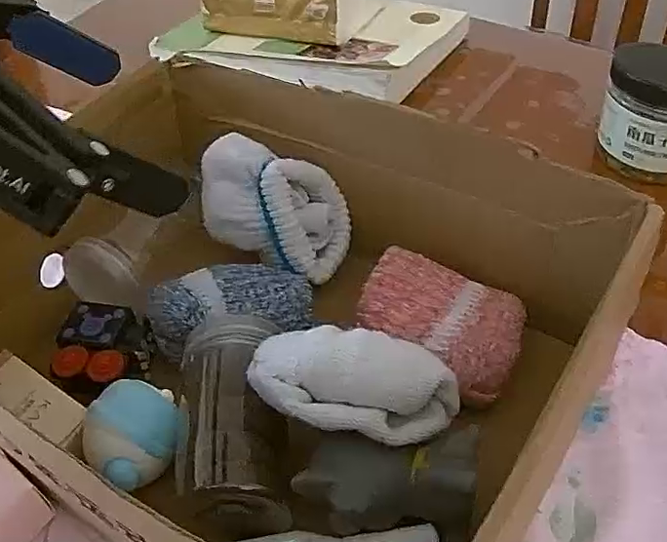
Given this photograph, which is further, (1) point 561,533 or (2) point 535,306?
(2) point 535,306

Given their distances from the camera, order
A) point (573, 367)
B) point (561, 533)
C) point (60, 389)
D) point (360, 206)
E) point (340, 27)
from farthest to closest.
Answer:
point (340, 27) → point (360, 206) → point (60, 389) → point (561, 533) → point (573, 367)

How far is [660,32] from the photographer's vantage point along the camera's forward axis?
112.2 centimetres

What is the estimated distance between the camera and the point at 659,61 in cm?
43.9

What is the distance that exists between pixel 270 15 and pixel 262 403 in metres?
0.38

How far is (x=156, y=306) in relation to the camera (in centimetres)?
36.3

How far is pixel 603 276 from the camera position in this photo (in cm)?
32.5

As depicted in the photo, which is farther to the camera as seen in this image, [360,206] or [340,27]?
[340,27]

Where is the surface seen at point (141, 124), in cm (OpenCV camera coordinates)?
(-11.4, -8.8, 41.5)

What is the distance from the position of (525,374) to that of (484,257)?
2.48 inches

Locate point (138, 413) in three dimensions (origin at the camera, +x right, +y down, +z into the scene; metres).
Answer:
(-0.087, 0.060, 0.310)

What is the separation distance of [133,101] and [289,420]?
0.21 meters

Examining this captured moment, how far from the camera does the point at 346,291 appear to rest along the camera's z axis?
401 millimetres

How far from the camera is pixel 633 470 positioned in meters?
0.31

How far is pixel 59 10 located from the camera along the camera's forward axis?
209.3cm

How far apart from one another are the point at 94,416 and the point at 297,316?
110 millimetres

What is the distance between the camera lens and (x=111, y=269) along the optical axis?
0.37 metres

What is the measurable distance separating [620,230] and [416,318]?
10.3cm

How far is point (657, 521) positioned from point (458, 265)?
0.540 feet

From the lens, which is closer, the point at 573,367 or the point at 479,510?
the point at 573,367

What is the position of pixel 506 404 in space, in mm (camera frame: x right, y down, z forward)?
(84, 64, 341)

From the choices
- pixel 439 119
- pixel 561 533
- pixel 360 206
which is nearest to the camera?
pixel 561 533

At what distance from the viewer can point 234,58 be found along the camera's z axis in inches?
22.94
